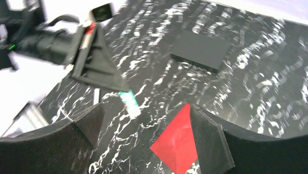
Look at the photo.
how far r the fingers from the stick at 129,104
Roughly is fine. ~5 inches.
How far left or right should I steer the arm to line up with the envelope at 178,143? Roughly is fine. Right by 3 inches.
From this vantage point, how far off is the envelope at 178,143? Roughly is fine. ~16 inches.
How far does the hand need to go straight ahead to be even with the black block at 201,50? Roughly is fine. ~12 inches.
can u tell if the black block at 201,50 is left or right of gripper Right.
